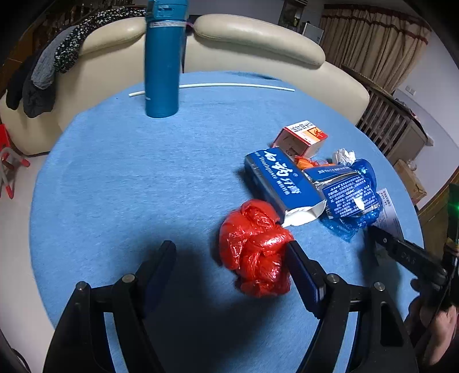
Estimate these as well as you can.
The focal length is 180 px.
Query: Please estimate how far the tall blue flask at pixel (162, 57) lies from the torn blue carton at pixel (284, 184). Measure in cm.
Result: 24.4 cm
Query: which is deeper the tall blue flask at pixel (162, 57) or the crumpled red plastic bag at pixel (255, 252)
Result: the tall blue flask
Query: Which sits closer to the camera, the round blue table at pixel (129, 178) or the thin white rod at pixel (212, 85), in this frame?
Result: the round blue table
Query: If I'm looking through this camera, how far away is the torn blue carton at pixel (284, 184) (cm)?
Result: 16.4 cm
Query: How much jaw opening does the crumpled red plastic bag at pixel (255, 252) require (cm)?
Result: 5.1 cm
